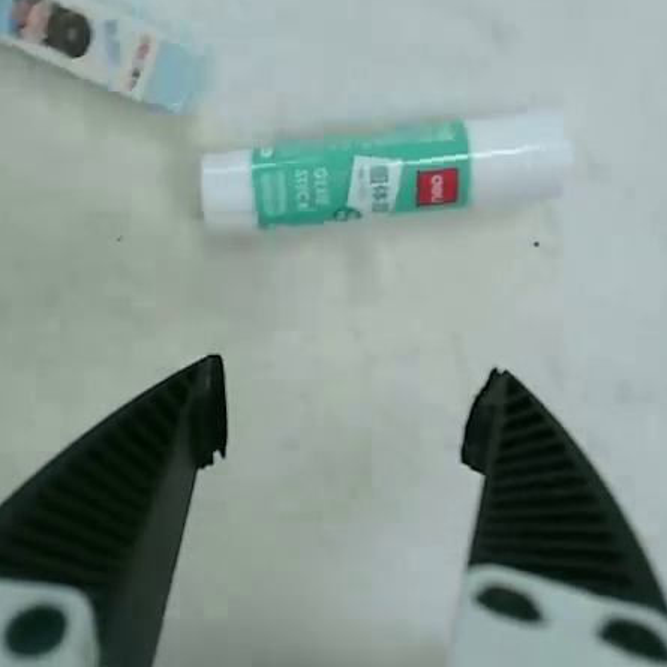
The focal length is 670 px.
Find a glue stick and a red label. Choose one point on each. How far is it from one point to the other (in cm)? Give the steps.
Glue stick: pixel (459, 164), depth ≈ 16.1 cm
Red label: pixel (436, 183), depth ≈ 16.3 cm
Offset in the image plane ≈ 0.6 cm
Depth offset = 16.3 - 16.1 = 0.2 cm
Straight-line distance = √(offset in the image plane² + depth offset²) = √(0.6² + 0.2²) = 0.6 cm
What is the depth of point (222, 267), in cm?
18.3
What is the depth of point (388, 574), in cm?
21.3
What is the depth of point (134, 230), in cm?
18.2
